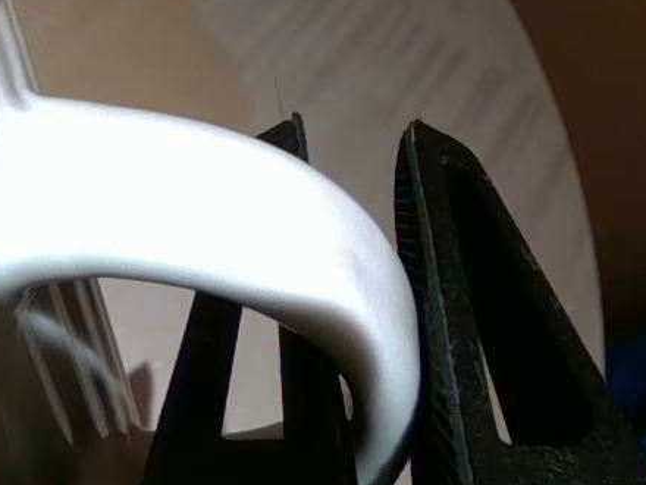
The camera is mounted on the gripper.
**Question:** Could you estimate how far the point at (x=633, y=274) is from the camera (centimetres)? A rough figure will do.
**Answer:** Relative to the camera, the point at (x=633, y=274) sits at a depth of 71 centimetres.

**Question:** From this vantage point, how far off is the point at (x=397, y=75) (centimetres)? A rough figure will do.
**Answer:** Measured from the camera, the point at (x=397, y=75) is 37 centimetres away.

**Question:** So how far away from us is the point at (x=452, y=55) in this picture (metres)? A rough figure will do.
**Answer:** Looking through the camera, the point at (x=452, y=55) is about 0.39 metres away.

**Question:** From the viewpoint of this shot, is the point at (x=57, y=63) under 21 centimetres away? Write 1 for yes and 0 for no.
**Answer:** 0

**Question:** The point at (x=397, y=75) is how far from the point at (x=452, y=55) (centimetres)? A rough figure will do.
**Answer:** The point at (x=452, y=55) and the point at (x=397, y=75) sit about 3 centimetres from each other.

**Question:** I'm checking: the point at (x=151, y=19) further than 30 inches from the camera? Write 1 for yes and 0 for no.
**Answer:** 0

